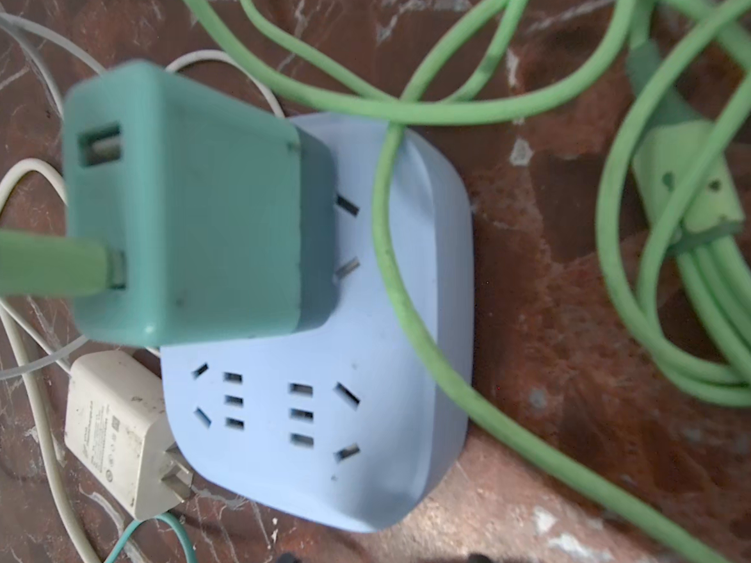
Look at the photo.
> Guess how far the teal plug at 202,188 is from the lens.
Roughly 7.0 centimeters.
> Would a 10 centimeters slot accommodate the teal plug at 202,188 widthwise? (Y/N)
Y.
